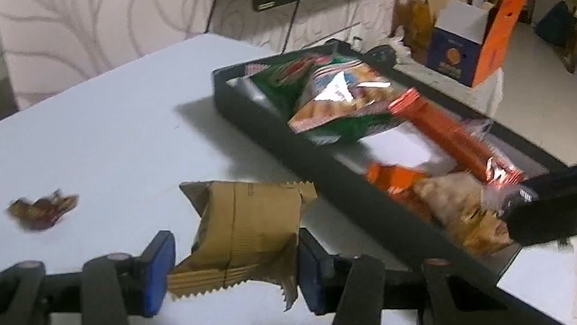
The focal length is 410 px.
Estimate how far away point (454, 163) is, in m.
0.278
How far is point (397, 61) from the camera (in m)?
1.378
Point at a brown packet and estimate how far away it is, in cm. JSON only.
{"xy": [246, 236], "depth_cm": 13.0}
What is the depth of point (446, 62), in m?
1.312
